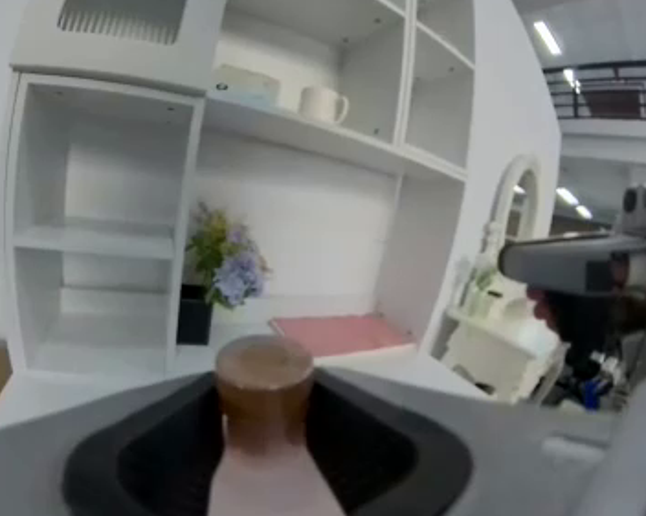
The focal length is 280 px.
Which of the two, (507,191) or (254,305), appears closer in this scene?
(254,305)

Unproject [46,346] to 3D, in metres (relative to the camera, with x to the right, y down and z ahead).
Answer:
(-0.548, 0.201, 0.378)

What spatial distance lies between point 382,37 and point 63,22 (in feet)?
2.241

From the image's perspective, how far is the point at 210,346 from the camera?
0.638 metres

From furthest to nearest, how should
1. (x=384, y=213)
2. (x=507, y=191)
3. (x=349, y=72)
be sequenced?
(x=507, y=191), (x=384, y=213), (x=349, y=72)

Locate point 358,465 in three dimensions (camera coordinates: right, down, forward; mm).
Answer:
(14, 65, 79)

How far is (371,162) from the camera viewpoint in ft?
2.599

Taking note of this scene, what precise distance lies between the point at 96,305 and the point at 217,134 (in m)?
0.545

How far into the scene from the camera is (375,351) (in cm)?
82.3

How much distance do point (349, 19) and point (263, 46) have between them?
234 millimetres

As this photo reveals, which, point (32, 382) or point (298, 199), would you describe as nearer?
point (32, 382)

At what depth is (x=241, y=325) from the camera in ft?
2.547

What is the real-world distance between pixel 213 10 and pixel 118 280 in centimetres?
63.3

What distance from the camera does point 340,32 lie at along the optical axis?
0.628 m

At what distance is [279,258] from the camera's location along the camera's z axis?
2.672 feet

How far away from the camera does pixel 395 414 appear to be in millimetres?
74

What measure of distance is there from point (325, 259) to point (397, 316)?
0.337 m

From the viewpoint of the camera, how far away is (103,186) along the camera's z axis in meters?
0.491

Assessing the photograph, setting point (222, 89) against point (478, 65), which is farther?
point (478, 65)

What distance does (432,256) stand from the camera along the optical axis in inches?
35.42

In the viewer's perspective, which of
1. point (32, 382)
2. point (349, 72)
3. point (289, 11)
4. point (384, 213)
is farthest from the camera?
point (384, 213)

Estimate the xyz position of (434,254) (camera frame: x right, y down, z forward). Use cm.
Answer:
(35.5, -0.9, 89.5)

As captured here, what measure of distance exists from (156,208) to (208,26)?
42.5 cm
